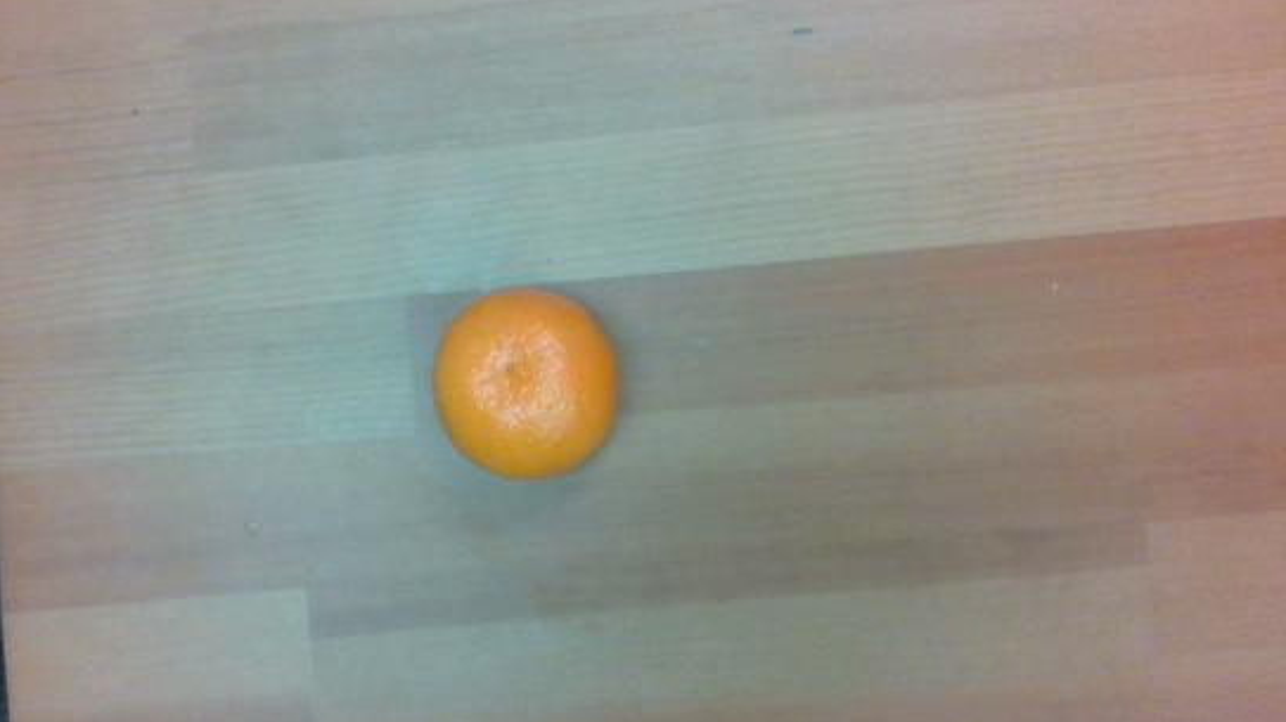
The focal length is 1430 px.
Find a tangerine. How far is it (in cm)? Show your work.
Location: (522, 382)
Endpoints: (524, 289), (524, 479)
Apparent size = 479 - 289 = 190 px
Real size ≈ 5.1 cm
Distance from the camera = focal length * real size / apparent size = 1430 * 5.1 / 190 = 38.4 cm
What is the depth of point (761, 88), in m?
0.41
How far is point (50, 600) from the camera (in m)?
0.41
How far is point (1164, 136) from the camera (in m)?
0.40
